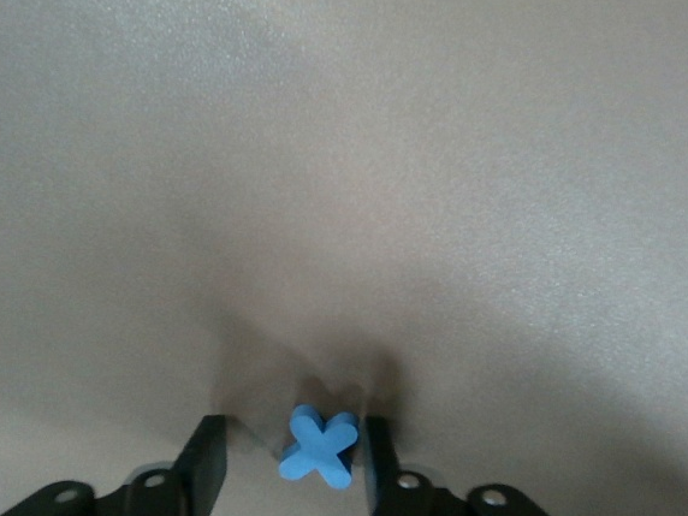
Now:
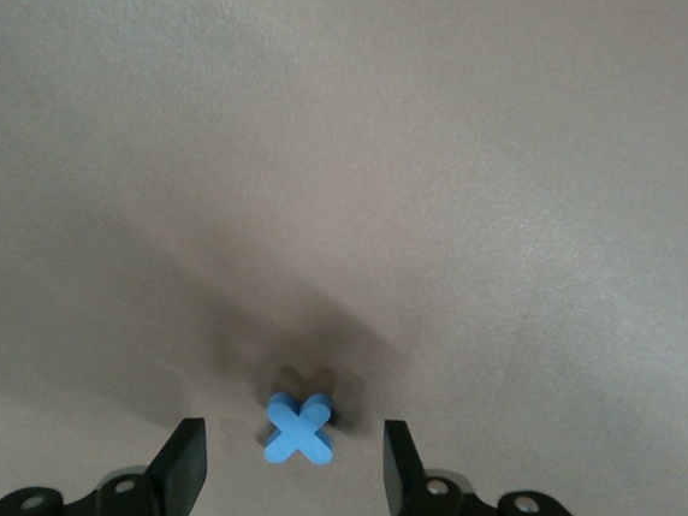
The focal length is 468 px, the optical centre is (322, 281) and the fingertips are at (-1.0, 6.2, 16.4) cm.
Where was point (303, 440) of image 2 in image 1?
[323, 459]
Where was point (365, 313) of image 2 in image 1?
[377, 320]
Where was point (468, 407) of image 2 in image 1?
[491, 424]
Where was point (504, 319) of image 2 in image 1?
[531, 328]
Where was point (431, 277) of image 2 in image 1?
[449, 281]
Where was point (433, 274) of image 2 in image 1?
[452, 279]
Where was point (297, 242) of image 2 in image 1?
[305, 243]
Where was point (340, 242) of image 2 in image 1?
[352, 243]
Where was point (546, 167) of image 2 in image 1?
[577, 161]
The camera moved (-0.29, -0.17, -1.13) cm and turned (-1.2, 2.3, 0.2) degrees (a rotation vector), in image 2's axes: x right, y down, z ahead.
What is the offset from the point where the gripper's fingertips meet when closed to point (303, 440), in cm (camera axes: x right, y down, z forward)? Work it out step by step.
Same point in image 1: (323, 459)
Lens distortion: small
Without the rotation = (323, 459) rotated by (1.2, -2.3, -0.2) degrees = (305, 448)
Parallax in y = 448 - 440 = 8 px, too small to triangulate
Depth by eye ≈ 16.0 cm
Right of the camera = (x - centre x) * depth / focal length = (303 - 322) * 16.0 / 468 = -0.6 cm
Down from the camera = (y - centre y) * depth / focal length = (440 - 281) * 16.0 / 468 = 5.4 cm
Offset = (right, down, depth) - fingertips = (-0.6, 5.4, 16.0) - (-1.0, 6.2, 16.4) = (0.4, -0.8, -0.4) cm
If I closed now, would that point be between the fingertips? yes
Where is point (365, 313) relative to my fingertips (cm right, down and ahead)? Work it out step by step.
Same point in image 1: (377, 320)
Lens distortion: small
Without the rotation = (377, 320) rotated by (1.2, -2.3, -0.2) degrees = (358, 310)
Parallax in x = 358 - 365 = -7 px, too small to triangulate
Depth by eye ≈ 15.8 cm
Right of the camera = (x - centre x) * depth / focal length = (365 - 322) * 15.8 / 468 = 1.5 cm
Down from the camera = (y - centre y) * depth / focal length = (313 - 281) * 15.8 / 468 = 1.1 cm
Offset = (right, down, depth) - fingertips = (1.5, 1.1, 15.8) - (-1.0, 6.2, 16.4) = (2.5, -5.1, -0.6) cm
If I closed now, would that point be between the fingertips? no
